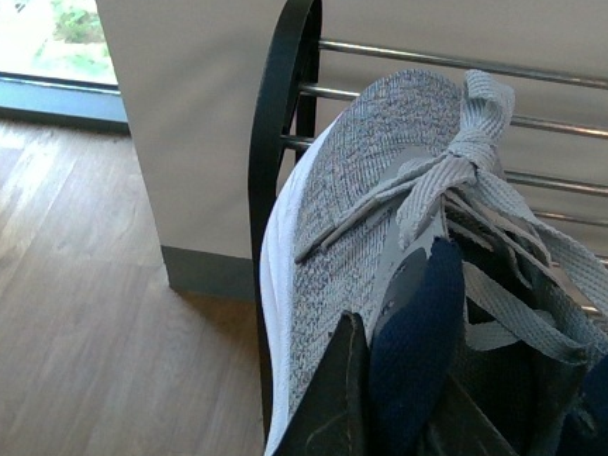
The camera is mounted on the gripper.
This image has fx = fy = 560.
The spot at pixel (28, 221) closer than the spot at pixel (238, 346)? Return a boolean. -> False
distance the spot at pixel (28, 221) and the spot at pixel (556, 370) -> ~0.964 meters.
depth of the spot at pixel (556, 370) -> ~0.124 meters.
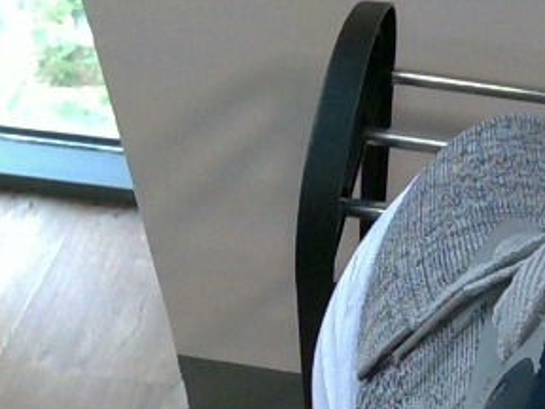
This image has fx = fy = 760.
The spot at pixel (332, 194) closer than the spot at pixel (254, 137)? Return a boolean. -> True
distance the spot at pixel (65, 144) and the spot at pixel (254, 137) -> ~0.752 meters.
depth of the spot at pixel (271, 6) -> ~0.460 meters.
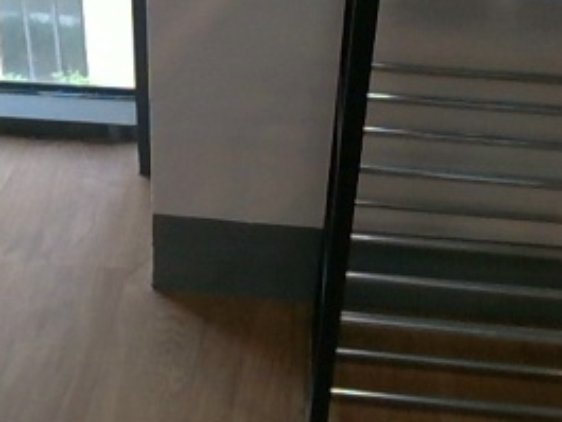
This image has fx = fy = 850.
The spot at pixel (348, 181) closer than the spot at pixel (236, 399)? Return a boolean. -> True
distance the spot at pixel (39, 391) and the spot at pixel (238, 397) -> ~0.205 meters.
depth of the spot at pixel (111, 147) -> ~1.252 meters.
